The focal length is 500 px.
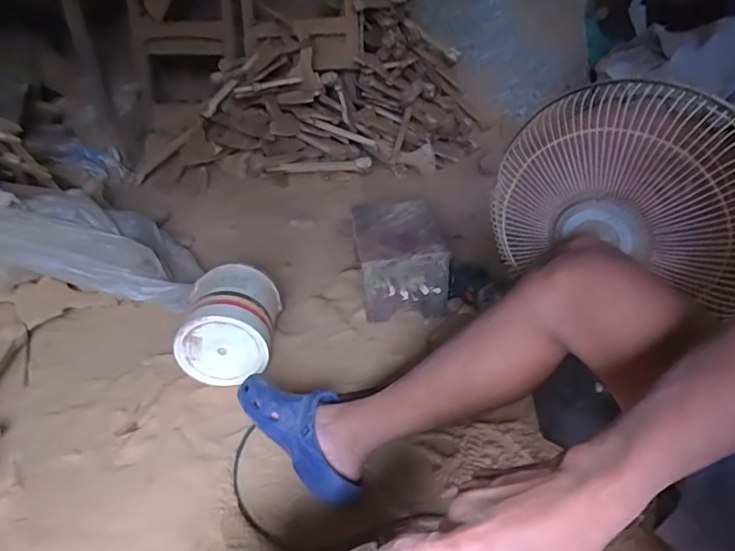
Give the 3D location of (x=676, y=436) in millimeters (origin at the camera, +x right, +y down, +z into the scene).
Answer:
(208, 109, 341)

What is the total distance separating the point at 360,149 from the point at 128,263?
40.46 inches

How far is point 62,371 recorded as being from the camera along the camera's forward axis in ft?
3.330

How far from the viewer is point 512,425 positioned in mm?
857

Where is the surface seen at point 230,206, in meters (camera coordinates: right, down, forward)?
(-0.467, -0.237, 1.681)

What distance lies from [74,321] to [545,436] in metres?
1.047

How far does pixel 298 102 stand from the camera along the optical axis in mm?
1716

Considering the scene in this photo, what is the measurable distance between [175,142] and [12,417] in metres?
1.265

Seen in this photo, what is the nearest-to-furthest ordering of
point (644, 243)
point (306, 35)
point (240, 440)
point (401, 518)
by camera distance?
point (644, 243)
point (401, 518)
point (240, 440)
point (306, 35)

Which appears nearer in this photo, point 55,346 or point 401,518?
point 401,518

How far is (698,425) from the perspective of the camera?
1.127 ft

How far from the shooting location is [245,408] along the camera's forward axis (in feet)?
2.653

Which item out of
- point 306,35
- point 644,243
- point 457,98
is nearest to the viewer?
point 644,243

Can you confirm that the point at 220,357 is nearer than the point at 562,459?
No

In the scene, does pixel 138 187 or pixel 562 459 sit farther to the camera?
pixel 138 187

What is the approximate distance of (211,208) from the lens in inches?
64.40

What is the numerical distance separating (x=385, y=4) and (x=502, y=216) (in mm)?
1609

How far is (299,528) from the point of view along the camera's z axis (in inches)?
28.20

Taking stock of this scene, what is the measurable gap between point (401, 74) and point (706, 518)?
185.7 cm

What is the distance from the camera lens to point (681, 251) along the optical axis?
58.1 cm

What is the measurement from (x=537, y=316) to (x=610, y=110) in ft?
0.835

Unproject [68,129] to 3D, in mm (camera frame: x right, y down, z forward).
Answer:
(-1148, -558, 1866)

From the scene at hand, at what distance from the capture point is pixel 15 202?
1.030 metres
